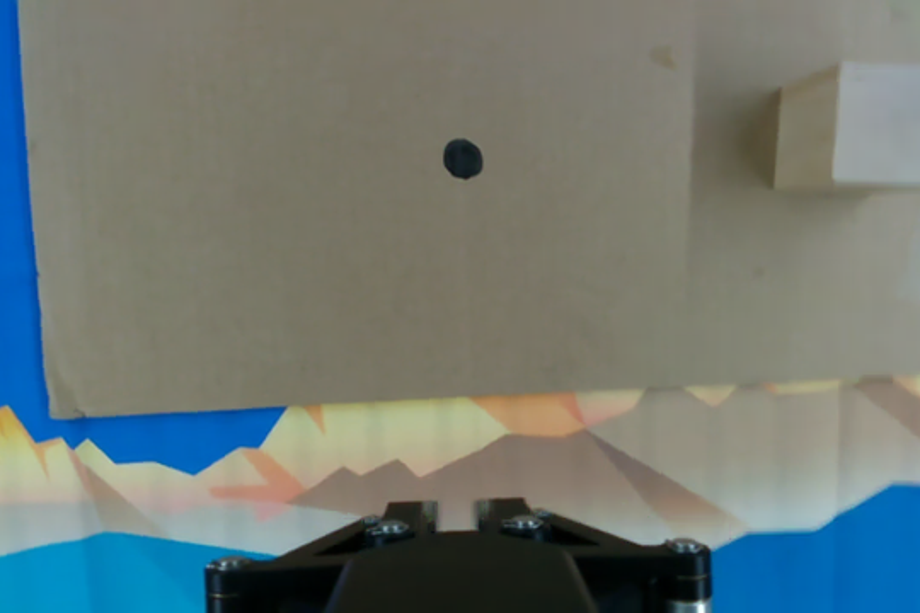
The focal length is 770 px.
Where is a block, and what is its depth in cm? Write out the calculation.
Position in the image: (868, 113)
Opposite edges: (865, 188), (869, 64)
Size in pixels = sqrt((869 - 865)^2 + (188 - 64)^2) = 124 px
Real size ≈ 5.9 cm
Distance = focal length * real size / size in pixels = 770 * 5.9 / 124 = 36.6 cm
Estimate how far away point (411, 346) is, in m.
0.431
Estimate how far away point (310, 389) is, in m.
0.429
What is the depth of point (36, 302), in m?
0.416
